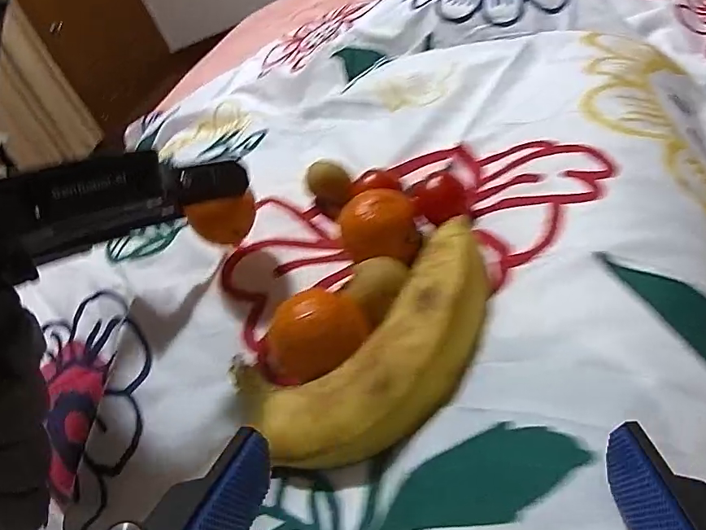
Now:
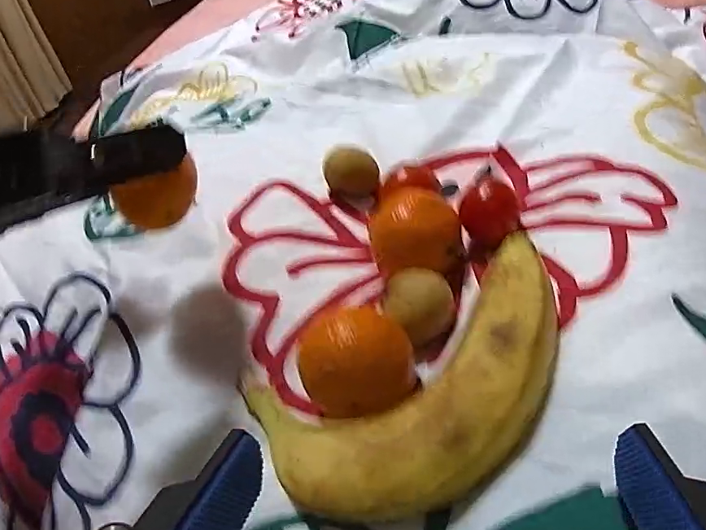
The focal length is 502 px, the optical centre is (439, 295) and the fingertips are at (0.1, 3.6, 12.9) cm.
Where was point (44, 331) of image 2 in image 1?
[73, 341]
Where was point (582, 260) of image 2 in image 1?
[521, 232]
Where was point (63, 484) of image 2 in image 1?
[86, 460]
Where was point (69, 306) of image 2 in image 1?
[94, 318]
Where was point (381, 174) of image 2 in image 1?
[350, 181]
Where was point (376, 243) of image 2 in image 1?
[342, 240]
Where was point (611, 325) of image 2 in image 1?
[537, 284]
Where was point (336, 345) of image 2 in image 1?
[297, 320]
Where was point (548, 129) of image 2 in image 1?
[504, 123]
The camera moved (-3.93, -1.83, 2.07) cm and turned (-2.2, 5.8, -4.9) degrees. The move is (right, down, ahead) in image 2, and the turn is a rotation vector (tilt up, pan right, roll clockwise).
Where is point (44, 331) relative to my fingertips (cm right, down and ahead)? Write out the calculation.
In image 1: (73, 341)
Lens distortion: large, but it has little effect on this depth
Corrected for the turn = (73, 341) rotated by (2.2, -5.8, 4.9) degrees = (-13, 288)
Disparity in x = -13 - 44 = -57 px
Pixels from centre = -13 - 439 = -452 px
Depth = (focal length * move right - pixels from centre * move ahead) / disparity = (502 * (-3.93) - (-452) * 2.07) / (-57) = (-1972.86 - (-935.64)) / (-57) = -1037.22 / (-57) = 18.2 cm
Right of the camera: about -18.6 cm
Down from the camera: about 1.7 cm
Offset = (right, down, depth) - fingertips = (-18.6, 1.7, 18.2) - (0.1, 3.6, 12.9) = (-18.7, -1.9, 5.3) cm
If I closed now, would that point be between the fingertips? no
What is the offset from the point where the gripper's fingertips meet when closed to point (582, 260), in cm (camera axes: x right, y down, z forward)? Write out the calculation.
In image 1: (521, 232)
Lens distortion: small
Corrected for the turn = (521, 232) rotated by (2.2, -5.8, 4.9) degrees = (476, 218)
Disparity in x = 476 - 582 = -106 px
Pixels from centre = 476 - 439 = 37 px
Depth = (focal length * move right - pixels from centre * move ahead) / disparity = (502 * (-3.93) - 37 * 2.07) / (-106) = (-1972.86 - 76.59) / (-106) = -2049.45 / (-106) = 19.3 cm
Right of the camera: about 5.7 cm
Down from the camera: about -1.4 cm
Offset = (right, down, depth) - fingertips = (5.7, -1.4, 19.3) - (0.1, 3.6, 12.9) = (5.6, -5.0, 6.4) cm
If I closed now, would that point be between the fingertips? no
